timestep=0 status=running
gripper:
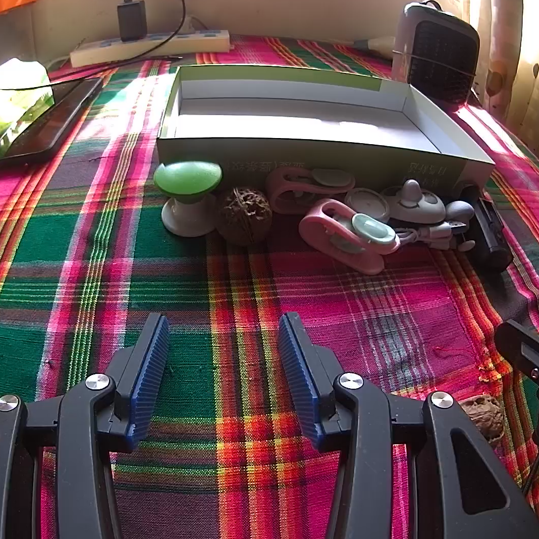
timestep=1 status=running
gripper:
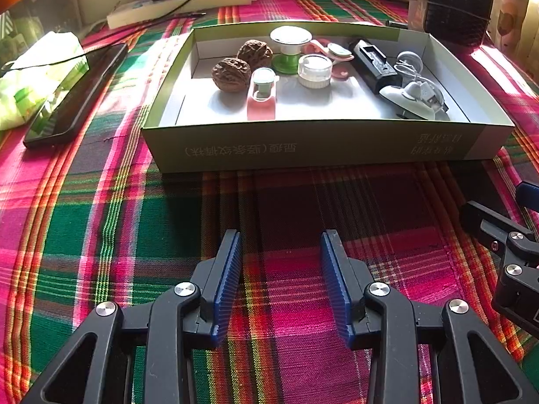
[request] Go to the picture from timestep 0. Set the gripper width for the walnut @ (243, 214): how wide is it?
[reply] I'd say 2.7 centimetres.
